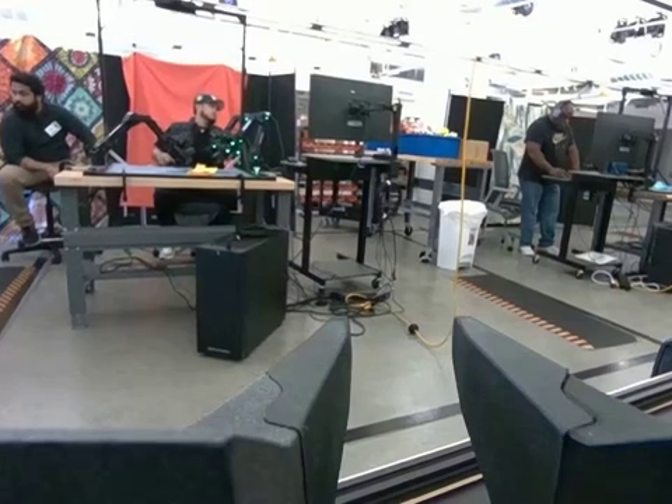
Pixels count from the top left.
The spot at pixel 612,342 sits 8.0ft from the camera.
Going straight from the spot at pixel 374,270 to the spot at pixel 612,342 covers 4.9ft.
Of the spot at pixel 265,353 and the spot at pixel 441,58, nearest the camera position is the spot at pixel 265,353.
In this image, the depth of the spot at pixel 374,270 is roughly 10.0ft.
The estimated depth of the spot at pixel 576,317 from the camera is 9.2ft.
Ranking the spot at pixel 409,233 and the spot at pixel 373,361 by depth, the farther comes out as the spot at pixel 409,233.
